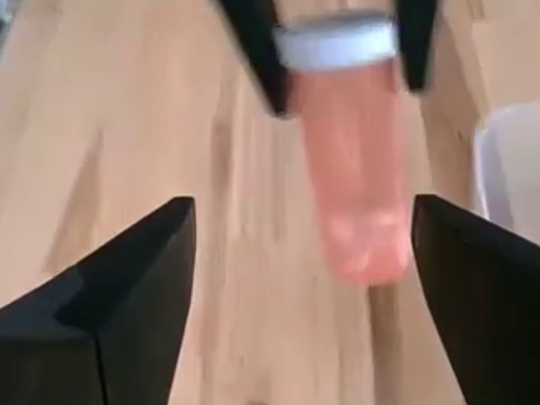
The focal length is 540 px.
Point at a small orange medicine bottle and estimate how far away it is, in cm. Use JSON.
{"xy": [354, 150], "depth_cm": 11.8}
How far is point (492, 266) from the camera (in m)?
0.075
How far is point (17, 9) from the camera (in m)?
0.504
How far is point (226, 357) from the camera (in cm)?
30.5
